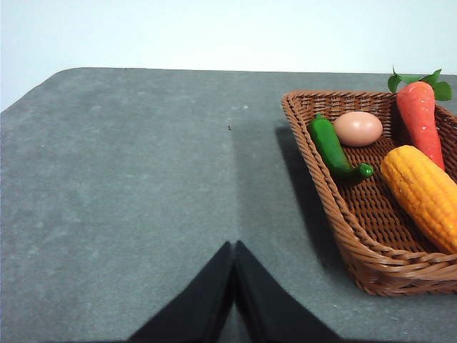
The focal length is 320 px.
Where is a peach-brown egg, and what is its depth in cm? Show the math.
Location: (357, 128)
Edge pixels: (334, 129), (383, 129)
Span in pixels = 383 − 334 = 49 px
Actual span ≈ 5.9 cm
Distance = focal length × actual span ÷ span in pixels = 320 × 5.9 ÷ 49 = 38.5 cm
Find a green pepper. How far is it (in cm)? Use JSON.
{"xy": [332, 146], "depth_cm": 36.1}
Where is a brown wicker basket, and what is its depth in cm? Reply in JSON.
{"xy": [325, 194], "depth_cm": 24.9}
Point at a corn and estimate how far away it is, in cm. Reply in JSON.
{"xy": [423, 194], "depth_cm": 27.4}
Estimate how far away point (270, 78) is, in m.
0.69
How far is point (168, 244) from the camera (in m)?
0.29
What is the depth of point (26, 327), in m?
0.22
